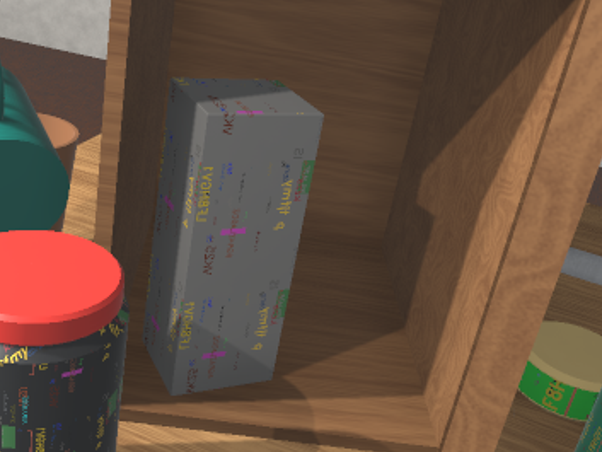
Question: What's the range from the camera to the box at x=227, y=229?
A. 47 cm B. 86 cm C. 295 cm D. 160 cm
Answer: A

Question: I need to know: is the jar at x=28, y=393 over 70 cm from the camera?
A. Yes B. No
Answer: B

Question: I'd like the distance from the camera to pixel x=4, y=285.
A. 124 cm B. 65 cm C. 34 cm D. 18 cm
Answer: C

